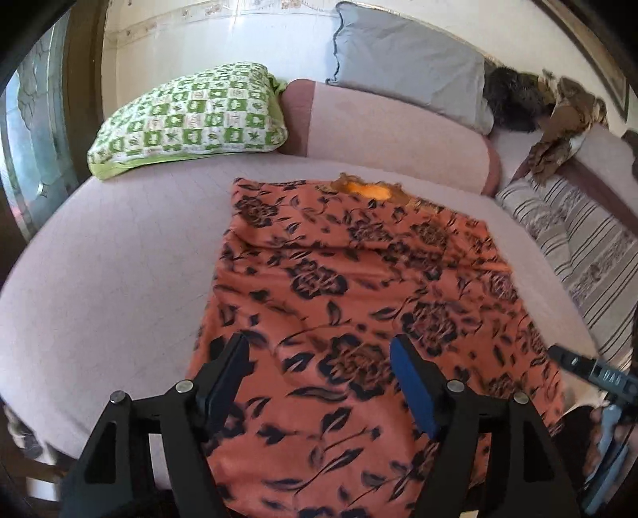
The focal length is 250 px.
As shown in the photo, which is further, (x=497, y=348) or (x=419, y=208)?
(x=419, y=208)

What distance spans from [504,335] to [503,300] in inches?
2.77

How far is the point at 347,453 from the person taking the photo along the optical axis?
15.1 cm

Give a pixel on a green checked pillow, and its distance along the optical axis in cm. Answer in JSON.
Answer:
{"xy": [191, 116], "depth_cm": 41.9}

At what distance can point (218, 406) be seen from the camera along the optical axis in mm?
69

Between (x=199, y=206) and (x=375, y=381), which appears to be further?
(x=199, y=206)

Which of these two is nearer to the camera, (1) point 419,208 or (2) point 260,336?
(2) point 260,336

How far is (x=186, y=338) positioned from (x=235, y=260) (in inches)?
4.26

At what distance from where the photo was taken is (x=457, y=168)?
0.638 m

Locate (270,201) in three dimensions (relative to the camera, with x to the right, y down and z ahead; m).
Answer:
(-0.074, -0.104, 0.371)

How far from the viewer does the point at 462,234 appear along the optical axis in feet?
1.330

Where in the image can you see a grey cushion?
[411, 64]

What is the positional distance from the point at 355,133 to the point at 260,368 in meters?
0.632

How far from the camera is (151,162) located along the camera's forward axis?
17.38 inches

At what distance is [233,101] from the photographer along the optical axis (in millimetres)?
442

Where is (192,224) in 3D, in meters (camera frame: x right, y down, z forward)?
(-0.188, -0.065, 0.329)

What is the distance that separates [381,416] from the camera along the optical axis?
17.1 cm

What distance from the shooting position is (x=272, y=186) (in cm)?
41.1

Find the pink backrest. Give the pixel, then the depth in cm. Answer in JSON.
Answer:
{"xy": [399, 136], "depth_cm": 60.2}

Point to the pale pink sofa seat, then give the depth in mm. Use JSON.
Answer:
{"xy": [120, 271], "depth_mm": 242}

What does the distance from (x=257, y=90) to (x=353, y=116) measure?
272mm
